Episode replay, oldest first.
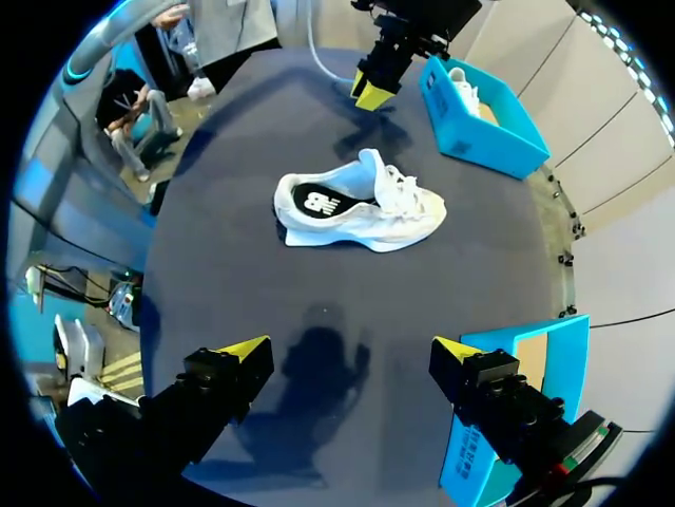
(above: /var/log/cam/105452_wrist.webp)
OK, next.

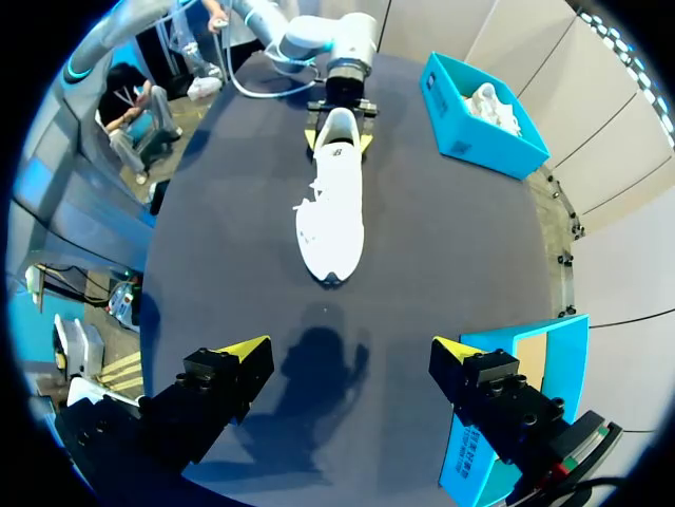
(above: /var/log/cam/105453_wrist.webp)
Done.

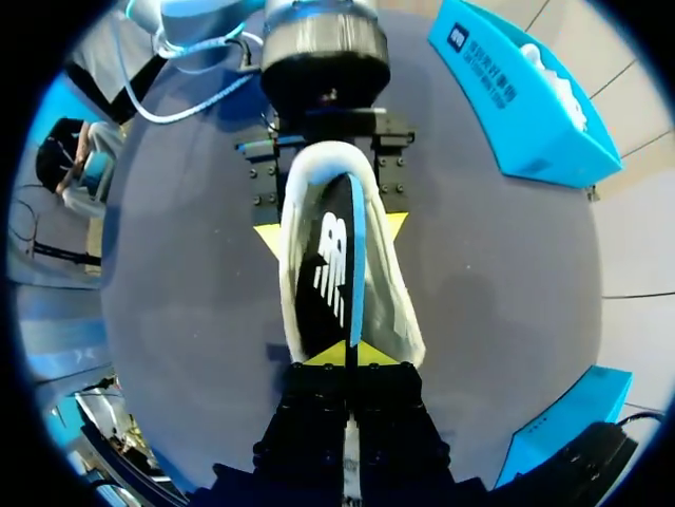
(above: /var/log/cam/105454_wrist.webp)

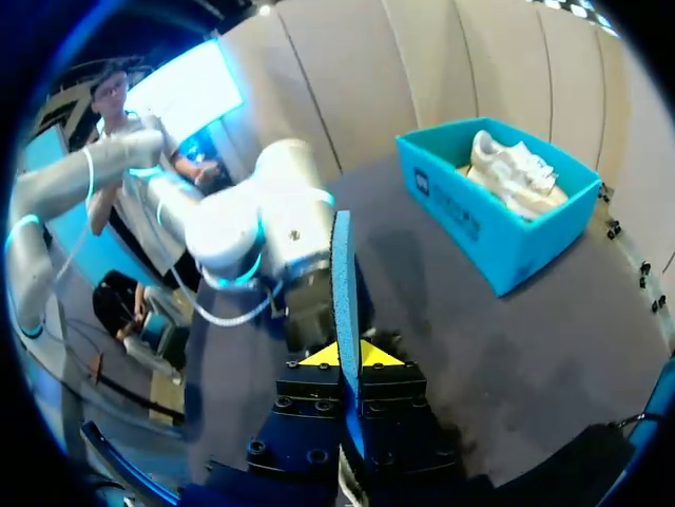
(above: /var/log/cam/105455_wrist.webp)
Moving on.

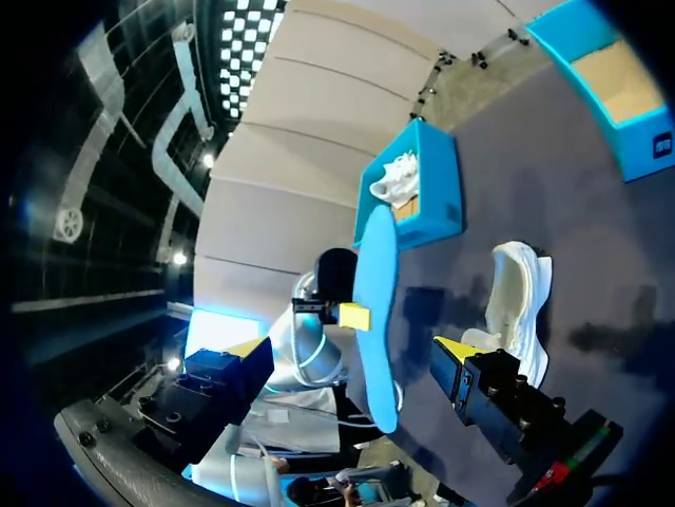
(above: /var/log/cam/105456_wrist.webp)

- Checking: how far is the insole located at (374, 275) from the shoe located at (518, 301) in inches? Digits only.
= 11.0
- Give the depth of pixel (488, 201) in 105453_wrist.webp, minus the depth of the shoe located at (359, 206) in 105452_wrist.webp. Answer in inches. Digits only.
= 6.9
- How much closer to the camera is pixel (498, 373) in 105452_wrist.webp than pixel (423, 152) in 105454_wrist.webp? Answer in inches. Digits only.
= 6.9
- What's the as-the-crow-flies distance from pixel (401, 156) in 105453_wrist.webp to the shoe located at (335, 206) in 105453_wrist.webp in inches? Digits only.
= 9.6
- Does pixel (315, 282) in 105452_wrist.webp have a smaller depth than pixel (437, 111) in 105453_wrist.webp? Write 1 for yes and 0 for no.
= 1
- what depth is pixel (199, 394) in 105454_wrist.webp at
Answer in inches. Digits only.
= 7.2
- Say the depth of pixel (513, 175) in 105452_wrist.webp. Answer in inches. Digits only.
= 19.0
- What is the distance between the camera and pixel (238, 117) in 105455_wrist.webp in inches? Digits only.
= 49.7
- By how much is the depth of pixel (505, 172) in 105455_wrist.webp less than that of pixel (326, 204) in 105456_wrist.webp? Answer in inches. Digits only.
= 60.4
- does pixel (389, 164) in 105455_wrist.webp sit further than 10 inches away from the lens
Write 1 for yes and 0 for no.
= 1
